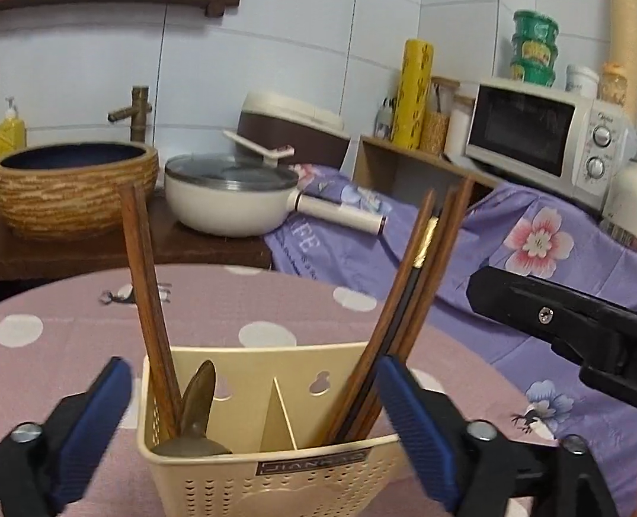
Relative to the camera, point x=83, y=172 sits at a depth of 509 millimetres.
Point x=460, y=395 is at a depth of 409 millimetres.
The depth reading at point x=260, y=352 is 193 millimetres.
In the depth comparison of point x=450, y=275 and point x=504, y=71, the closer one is point x=450, y=275.
